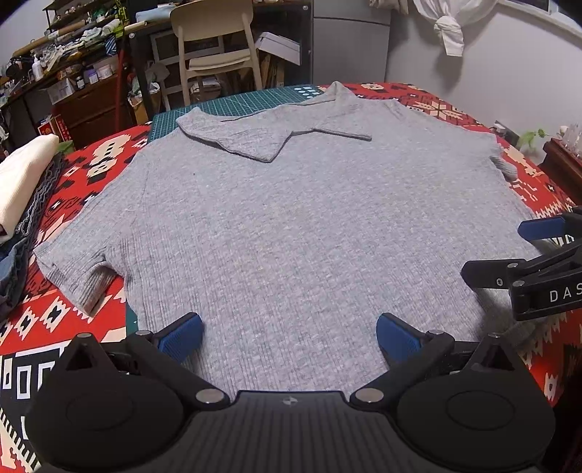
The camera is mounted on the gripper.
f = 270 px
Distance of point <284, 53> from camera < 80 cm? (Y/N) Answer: N.
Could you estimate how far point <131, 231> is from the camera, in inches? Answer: Approximately 7.7 in.
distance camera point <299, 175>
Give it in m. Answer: Approximately 0.243 m.
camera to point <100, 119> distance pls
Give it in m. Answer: Approximately 1.205 m.
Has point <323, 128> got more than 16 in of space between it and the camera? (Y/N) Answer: N.
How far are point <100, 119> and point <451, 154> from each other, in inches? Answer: Approximately 70.5 in.
